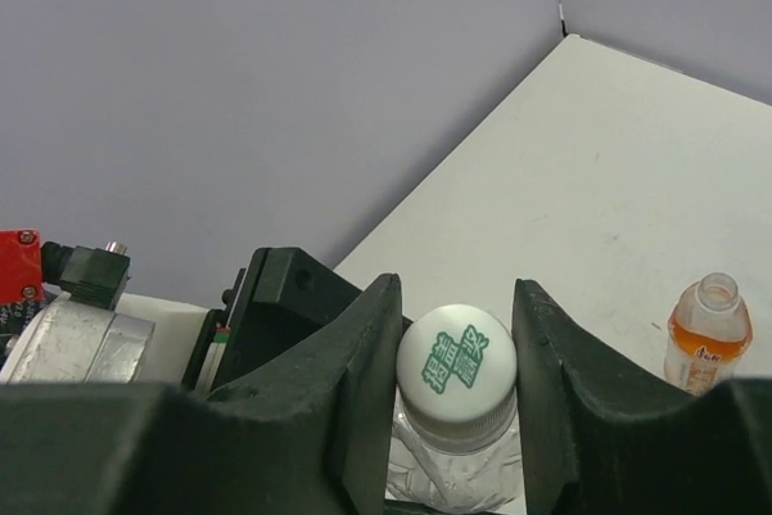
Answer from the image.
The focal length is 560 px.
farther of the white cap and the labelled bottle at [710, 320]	labelled bottle
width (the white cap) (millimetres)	25
